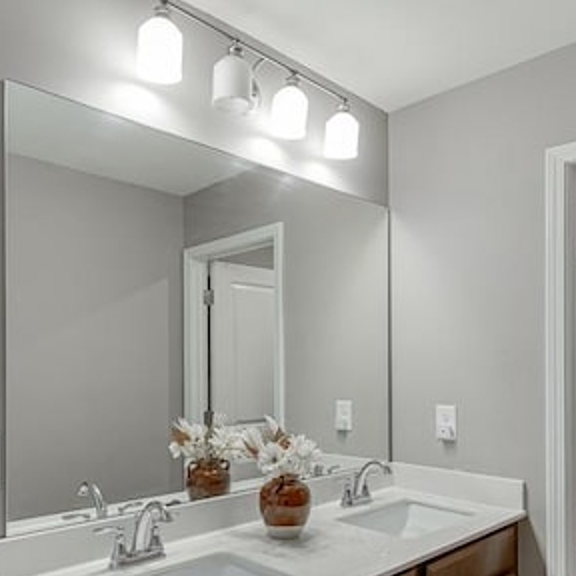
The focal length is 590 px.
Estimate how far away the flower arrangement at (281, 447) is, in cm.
183.3
